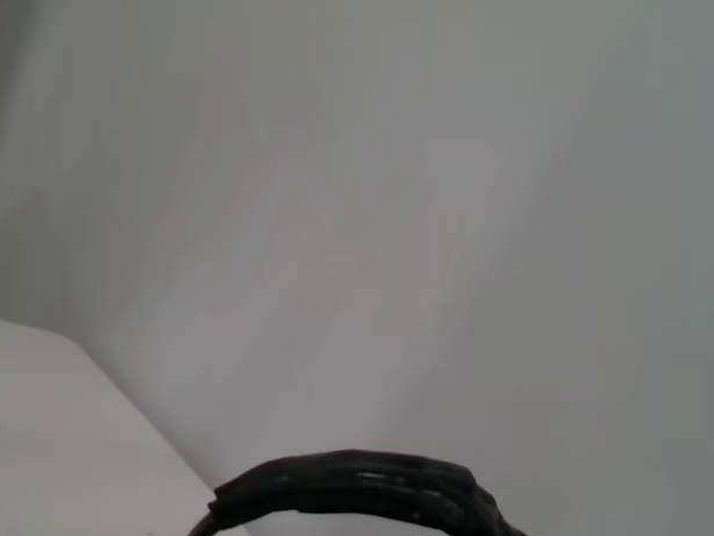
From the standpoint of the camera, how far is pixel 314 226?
0.64 meters

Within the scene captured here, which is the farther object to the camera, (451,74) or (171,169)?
(171,169)

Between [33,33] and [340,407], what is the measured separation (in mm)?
896

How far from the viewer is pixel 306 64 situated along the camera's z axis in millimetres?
698

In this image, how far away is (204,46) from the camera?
0.83 m

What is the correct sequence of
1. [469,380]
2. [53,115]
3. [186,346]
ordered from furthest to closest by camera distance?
[53,115]
[186,346]
[469,380]

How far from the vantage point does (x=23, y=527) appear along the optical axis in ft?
1.45

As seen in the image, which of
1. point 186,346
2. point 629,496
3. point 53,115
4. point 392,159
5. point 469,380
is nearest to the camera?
point 629,496

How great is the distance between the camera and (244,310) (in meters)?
0.68

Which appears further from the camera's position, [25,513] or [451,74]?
[451,74]

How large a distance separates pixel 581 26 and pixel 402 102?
0.525ft

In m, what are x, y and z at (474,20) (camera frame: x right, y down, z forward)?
(0.093, -0.196, 0.565)

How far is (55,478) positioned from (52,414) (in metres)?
0.12

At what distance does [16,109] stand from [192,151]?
1.672ft

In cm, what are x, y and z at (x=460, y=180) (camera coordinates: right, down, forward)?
(8.0, -6.7, 54.6)

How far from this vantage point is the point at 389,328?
1.837 feet

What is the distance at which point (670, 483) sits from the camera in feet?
1.32

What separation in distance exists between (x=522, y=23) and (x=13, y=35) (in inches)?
37.88

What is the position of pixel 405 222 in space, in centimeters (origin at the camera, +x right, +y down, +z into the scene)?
(3.9, -3.7, 57.3)

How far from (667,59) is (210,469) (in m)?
0.50

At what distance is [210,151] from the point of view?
0.78 m

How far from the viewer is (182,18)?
2.858 feet

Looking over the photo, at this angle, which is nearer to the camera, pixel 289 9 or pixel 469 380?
pixel 469 380
